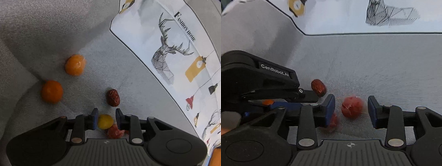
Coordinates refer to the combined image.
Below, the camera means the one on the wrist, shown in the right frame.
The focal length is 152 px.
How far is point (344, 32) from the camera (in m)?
0.34
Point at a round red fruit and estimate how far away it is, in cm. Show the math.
Pixel: (352, 107)
Opposite edges: (341, 105), (362, 110)
Size in pixels = sqrt((362 - 341)^2 + (110 - 105)^2) = 22 px
Physical size: about 2.9 cm
Distance = focal length * physical size / size in pixels = 152 * 2.9 / 22 = 20.0 cm
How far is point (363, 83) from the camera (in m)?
0.24
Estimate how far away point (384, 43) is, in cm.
28.6
